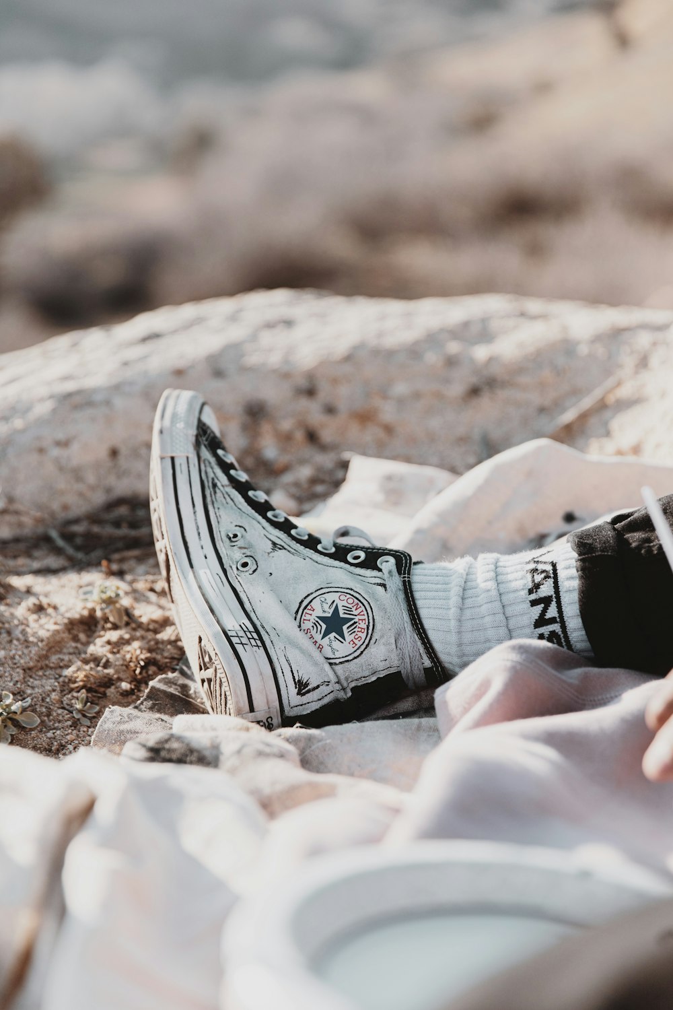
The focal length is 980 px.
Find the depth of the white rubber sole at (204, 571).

Somewhere near 30.8in.

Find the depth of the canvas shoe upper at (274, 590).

Somewhere near 30.7in.

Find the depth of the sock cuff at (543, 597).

Somewhere near 28.6in.

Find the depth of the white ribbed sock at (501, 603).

Somewhere near 29.1in.

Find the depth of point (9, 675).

Somewhere near 33.4in.

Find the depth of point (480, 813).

Somewhere near 20.4in.

